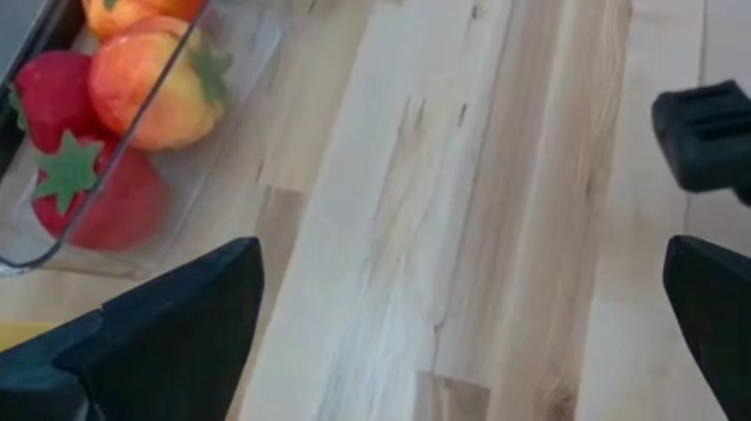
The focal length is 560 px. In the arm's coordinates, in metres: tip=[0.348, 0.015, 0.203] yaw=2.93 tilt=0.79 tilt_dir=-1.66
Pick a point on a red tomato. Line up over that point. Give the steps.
Red tomato: at (119, 222)
Spot straight below the gripper: (481, 366)
Gap right in the image ≈ -0.197 m
Gap up in the image ≈ 0.074 m
Image right, in the arm's axes = (cos(yaw), sin(yaw)) = (cos(2.93), sin(2.93)) = (-0.978, 0.210)
Image up, in the arm's axes = (-sin(yaw), cos(yaw)) = (-0.210, -0.978)
Move = gap right * image right + gap up * image up = -0.197 * (-0.978, 0.210) + 0.074 * (-0.210, -0.978) = (0.177, -0.114) m
Goal = tip + move = (0.348, 0.015) + (0.177, -0.114) = (0.525, -0.099) m
Length of the move = sqrt(0.177^2 + (-0.114)^2) = 0.211 m
Lined up to begin with (within 0.02 m)? 0.211 >= 0.02, so no
